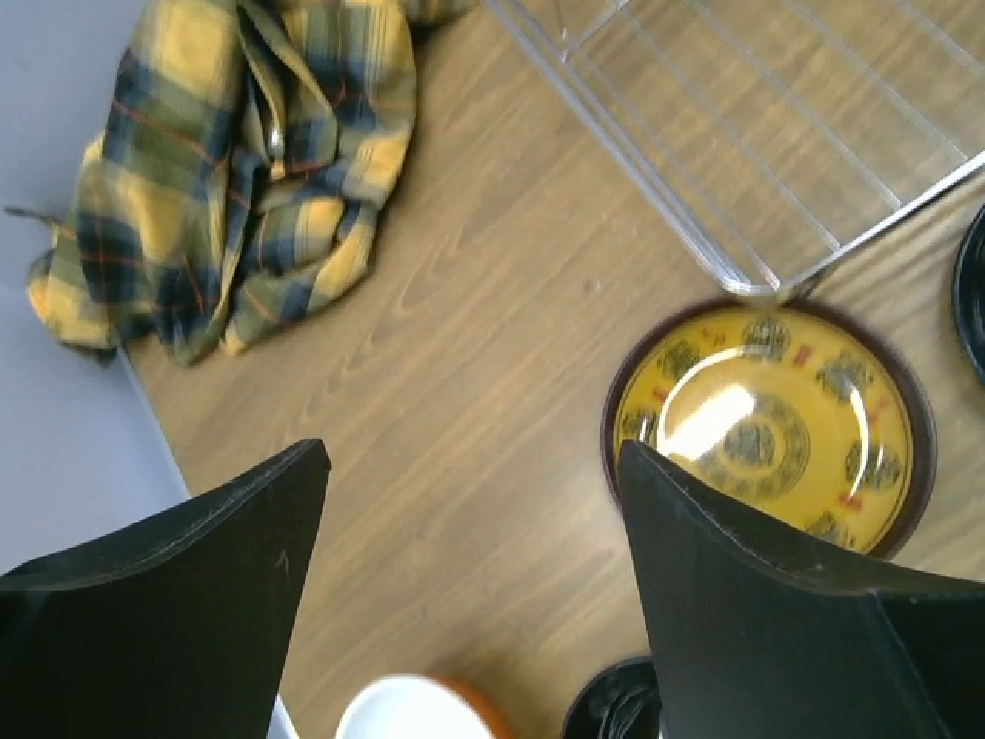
Q1. Which side of the yellow patterned plate at pixel 785,407 are the jaws on in the picture, left or right?
[A] right [B] left
A1. B

Q2. Looking at this photo, which direction (right or left) should the gripper shift to line up with the rack at pixel 785,130?
[A] left [B] right
A2. B

Q3. Which vertical direction in the image is the yellow patterned plate at pixel 785,407 from the rack at pixel 785,130? Choose up or down.
[A] down [B] up
A3. A

Q4. Is 150 mm of forward travel enough to carry the fingertips beyond the point where they line up with the yellow patterned plate at pixel 785,407?
[A] Yes [B] No
A4. A

